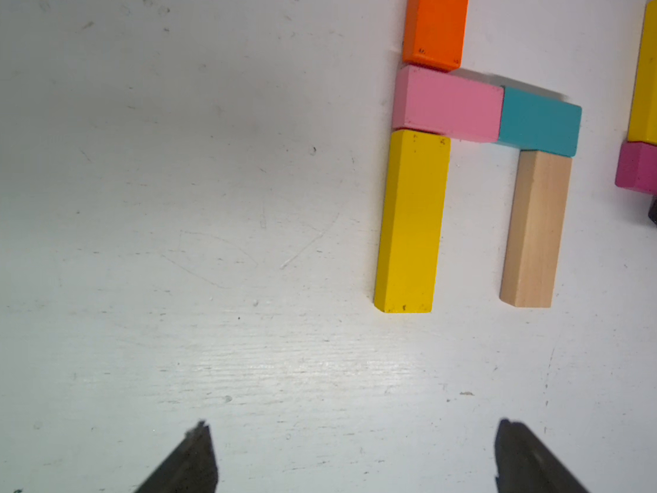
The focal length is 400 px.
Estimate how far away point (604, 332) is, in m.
0.286
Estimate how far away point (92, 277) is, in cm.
17.0
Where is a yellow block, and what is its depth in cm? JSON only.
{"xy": [406, 260], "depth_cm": 20.7}
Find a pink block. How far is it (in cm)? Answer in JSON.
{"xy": [441, 103], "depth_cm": 20.3}
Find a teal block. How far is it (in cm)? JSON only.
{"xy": [539, 120], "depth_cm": 22.7}
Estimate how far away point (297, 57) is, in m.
0.189
